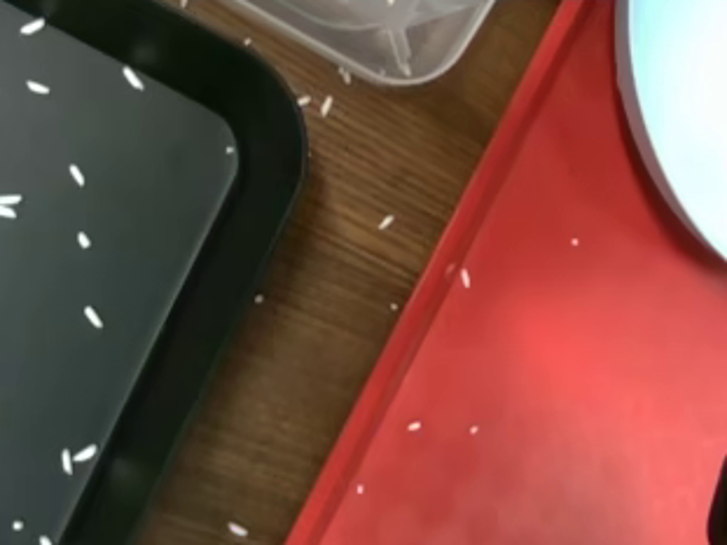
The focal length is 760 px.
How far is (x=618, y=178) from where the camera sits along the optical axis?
0.25 metres

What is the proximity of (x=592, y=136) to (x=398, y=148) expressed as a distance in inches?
2.58

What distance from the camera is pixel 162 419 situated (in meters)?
0.20

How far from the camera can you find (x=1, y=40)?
0.19 m

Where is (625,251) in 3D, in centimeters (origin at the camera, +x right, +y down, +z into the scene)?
(8.6, -0.7, 25.1)

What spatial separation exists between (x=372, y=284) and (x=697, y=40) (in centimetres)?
13.5

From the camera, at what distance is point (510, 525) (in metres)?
0.25

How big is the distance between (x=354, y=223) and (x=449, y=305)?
0.129 ft

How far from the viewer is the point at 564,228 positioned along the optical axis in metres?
0.24

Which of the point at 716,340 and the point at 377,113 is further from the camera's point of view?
the point at 716,340

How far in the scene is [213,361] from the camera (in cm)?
18.3

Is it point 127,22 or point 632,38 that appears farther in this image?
point 632,38

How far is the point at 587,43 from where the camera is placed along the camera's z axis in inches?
9.42

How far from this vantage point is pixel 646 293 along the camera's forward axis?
0.26 meters

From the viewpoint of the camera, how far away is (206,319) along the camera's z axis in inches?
7.73

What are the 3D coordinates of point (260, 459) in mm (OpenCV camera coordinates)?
(-30, 54, 224)

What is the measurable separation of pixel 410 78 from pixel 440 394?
96mm

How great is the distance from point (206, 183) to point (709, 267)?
0.562 ft

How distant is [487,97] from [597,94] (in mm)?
38

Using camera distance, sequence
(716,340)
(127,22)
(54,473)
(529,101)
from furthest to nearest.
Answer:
(716,340)
(529,101)
(54,473)
(127,22)

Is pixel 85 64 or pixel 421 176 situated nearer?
pixel 85 64

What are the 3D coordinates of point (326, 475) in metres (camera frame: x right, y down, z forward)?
(-0.011, 0.058, 0.221)

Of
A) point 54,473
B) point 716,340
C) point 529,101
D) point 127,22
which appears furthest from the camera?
point 716,340
